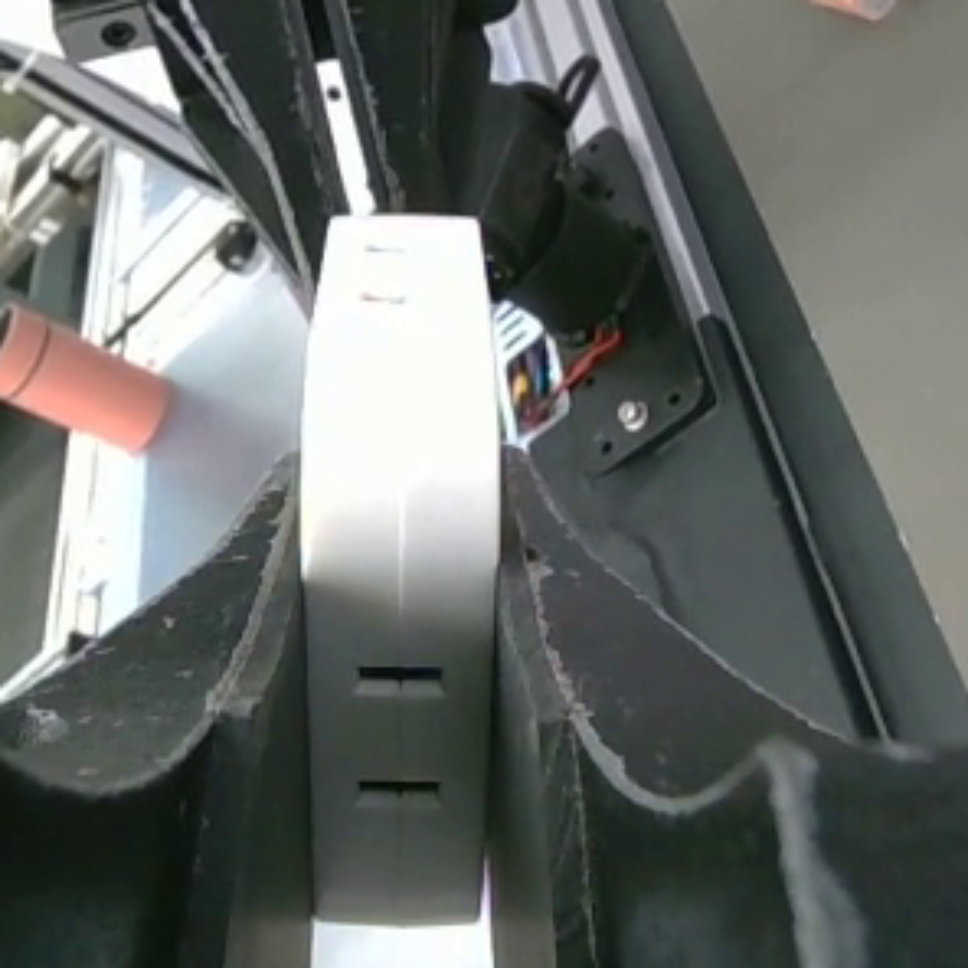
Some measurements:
> how wide would u say the white plastic socket block located at (400, 403) is
Answer in inches. Number only.
0.6
> Camera-to-white plastic socket block located at (400, 403) range in inches? Number only.
4.3
> Tell me the actual length of the white plastic socket block located at (400, 403). Answer in inches. Number only.
2.7
